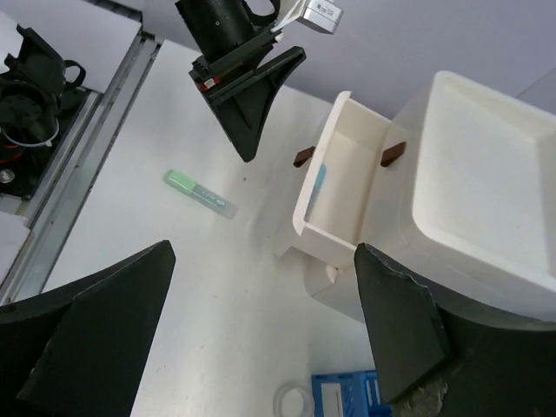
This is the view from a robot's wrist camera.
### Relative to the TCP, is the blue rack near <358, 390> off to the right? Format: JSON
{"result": true}

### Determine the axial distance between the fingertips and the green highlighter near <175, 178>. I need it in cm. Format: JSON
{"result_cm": 27.9}

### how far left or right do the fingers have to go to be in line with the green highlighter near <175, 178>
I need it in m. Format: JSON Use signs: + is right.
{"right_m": -0.150}

